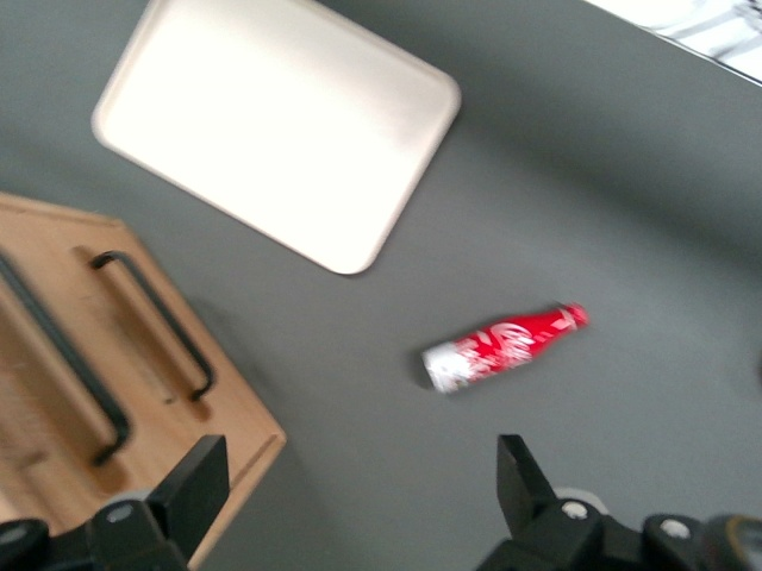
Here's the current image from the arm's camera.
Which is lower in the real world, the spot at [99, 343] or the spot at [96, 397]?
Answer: The spot at [99, 343]
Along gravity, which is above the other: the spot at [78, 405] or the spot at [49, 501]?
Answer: The spot at [49, 501]
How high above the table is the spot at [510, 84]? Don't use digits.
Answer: Zero centimetres
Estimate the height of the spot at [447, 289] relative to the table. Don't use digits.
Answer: Zero centimetres
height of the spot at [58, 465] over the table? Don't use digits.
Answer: Thirty centimetres
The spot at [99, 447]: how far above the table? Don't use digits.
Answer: Twenty-eight centimetres
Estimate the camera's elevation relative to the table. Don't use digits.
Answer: Fifty-seven centimetres
